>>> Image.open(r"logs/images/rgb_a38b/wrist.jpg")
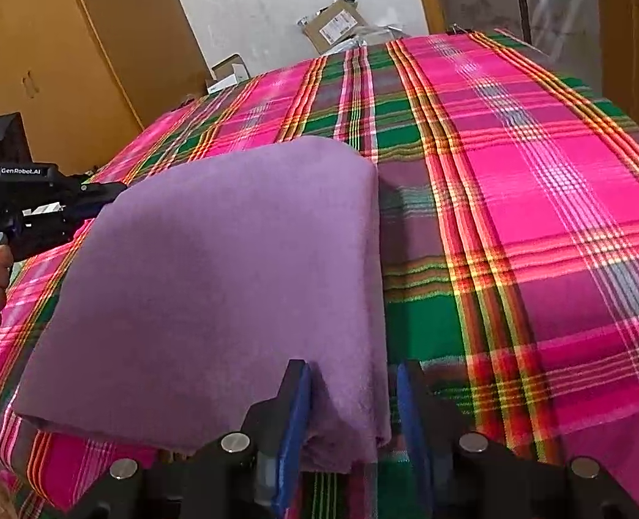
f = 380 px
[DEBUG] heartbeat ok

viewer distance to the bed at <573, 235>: 16.7 centimetres
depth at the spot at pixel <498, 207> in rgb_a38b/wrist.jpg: 20.2 centimetres
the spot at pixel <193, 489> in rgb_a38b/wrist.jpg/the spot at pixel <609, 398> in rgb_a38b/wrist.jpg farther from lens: The spot at pixel <609, 398> in rgb_a38b/wrist.jpg
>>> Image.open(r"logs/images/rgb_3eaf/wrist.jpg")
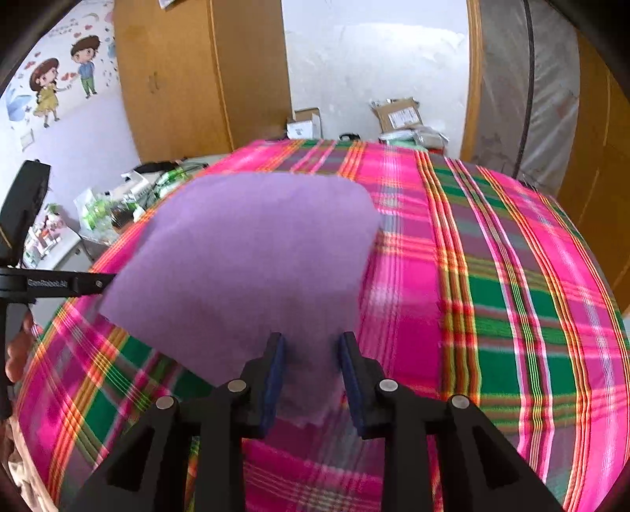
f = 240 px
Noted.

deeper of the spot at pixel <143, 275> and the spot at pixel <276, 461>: The spot at pixel <143, 275>
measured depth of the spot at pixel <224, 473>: 4.1 centimetres
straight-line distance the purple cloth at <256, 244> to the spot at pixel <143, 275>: 8.9 centimetres
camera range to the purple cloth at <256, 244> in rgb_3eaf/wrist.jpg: 16.0 centimetres
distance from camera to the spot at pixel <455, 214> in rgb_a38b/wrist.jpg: 21.0 centimetres
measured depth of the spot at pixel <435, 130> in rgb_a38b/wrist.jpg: 29.6 centimetres
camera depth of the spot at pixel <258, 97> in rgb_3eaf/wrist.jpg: 89.0 centimetres
